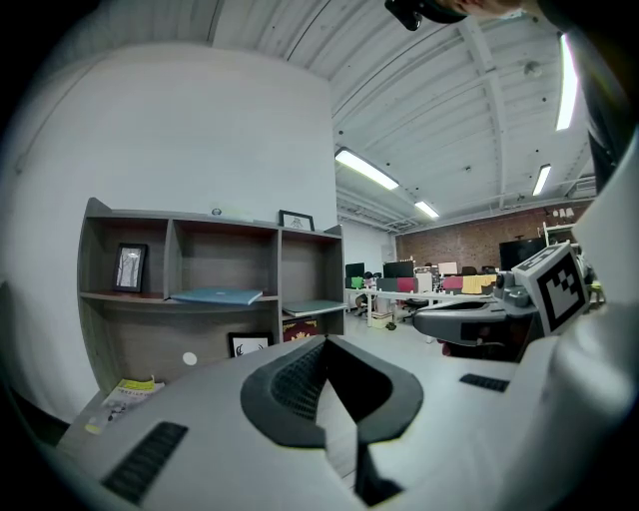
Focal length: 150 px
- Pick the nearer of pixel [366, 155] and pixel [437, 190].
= pixel [366, 155]
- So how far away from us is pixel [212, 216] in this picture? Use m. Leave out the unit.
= 0.351
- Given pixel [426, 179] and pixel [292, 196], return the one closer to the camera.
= pixel [292, 196]
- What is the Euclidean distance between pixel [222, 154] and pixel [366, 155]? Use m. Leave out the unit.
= 2.236
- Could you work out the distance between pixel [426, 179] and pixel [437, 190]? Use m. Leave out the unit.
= 0.629
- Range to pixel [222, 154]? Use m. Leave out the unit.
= 0.468
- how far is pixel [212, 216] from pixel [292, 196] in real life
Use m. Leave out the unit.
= 0.362
